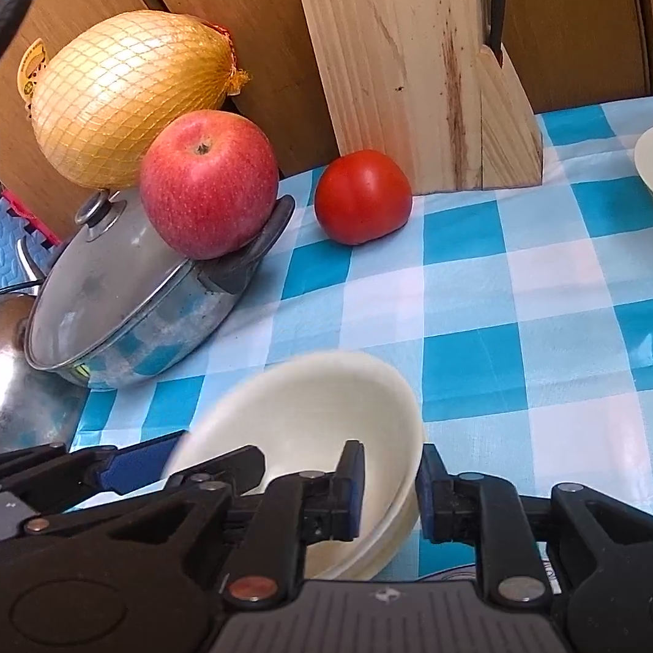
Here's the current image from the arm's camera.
> To slide the red apple toward the centre of the photo, which side of it should I push, left or right?
A) left
B) right
A
> If this photo were mirrored horizontally, which would appear on the left, the wooden knife block near <414, 84> or the red apple?
A) the red apple
B) the wooden knife block
B
